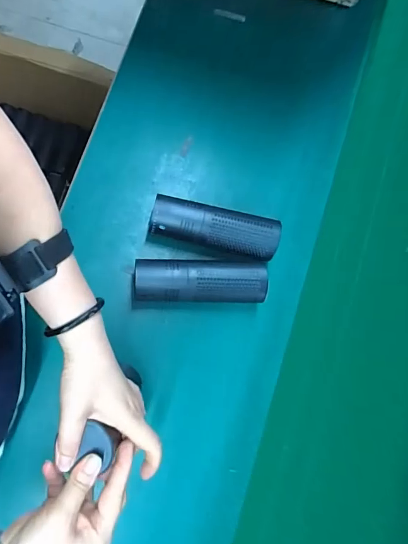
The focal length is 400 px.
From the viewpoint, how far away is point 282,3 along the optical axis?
0.676 meters

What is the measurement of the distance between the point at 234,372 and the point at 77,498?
0.894ft

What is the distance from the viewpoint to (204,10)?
643 mm

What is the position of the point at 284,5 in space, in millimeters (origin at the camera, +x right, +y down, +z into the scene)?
(116, -424, 677)

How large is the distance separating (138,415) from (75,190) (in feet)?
1.087

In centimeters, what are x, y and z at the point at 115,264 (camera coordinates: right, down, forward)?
(-12.7, -1.1, 54.4)

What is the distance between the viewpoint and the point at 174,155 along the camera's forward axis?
0.593 metres

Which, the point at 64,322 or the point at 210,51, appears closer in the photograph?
the point at 64,322

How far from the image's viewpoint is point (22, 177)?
297 millimetres

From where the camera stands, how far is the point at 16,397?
1.295 ft

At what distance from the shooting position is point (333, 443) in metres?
0.958

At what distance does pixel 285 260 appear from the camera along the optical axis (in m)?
0.601

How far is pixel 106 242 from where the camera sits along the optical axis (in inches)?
21.54

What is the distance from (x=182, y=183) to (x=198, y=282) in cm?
15.7

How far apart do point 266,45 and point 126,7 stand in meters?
1.000

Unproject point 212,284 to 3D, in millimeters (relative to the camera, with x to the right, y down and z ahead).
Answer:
(4, 15, 519)

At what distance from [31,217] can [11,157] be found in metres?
0.049

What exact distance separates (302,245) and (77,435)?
1.319 feet

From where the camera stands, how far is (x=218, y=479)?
1.781ft
